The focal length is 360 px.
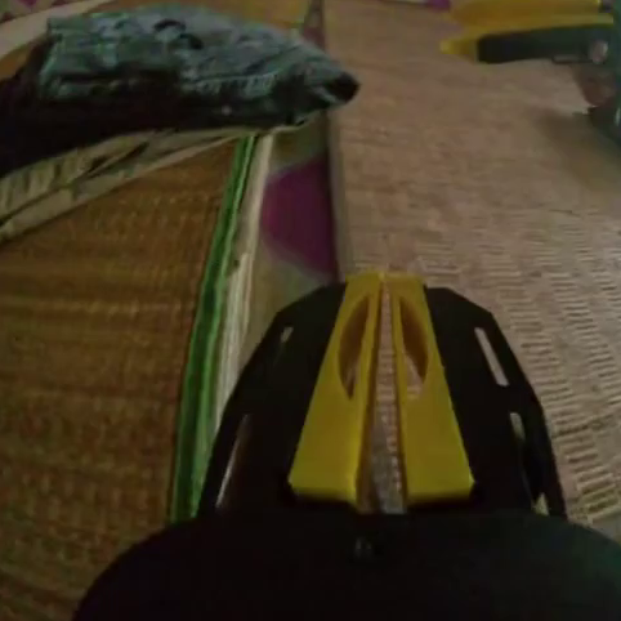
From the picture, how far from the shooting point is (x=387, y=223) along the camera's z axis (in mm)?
390

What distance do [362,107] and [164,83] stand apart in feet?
1.089

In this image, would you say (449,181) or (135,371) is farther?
(449,181)

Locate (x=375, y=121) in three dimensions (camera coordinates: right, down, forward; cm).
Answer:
(9.6, -30.5, 53.6)

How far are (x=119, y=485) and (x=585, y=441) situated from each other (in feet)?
1.205

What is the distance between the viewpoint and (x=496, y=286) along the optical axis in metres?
0.345

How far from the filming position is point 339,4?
119.2 cm

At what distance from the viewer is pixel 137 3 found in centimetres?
115.2

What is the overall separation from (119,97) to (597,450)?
2.092 feet

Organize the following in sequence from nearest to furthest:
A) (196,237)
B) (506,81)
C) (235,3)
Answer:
1. (196,237)
2. (506,81)
3. (235,3)

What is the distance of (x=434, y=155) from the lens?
1.598 feet

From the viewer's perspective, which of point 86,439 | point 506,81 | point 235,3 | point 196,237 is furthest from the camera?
point 235,3

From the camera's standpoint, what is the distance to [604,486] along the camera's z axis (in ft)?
0.731

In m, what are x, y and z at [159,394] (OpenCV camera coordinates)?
(-0.114, 0.063, 0.263)

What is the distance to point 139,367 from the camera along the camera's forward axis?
0.274m

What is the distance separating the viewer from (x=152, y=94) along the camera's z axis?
1.299ft

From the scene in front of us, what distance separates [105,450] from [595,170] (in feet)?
2.703

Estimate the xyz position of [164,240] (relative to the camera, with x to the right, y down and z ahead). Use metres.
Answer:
(-0.148, -0.066, 0.352)

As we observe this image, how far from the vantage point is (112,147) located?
1.283 ft

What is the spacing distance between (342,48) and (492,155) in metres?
0.554

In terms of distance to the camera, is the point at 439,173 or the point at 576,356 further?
the point at 439,173

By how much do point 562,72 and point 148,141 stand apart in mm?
1454
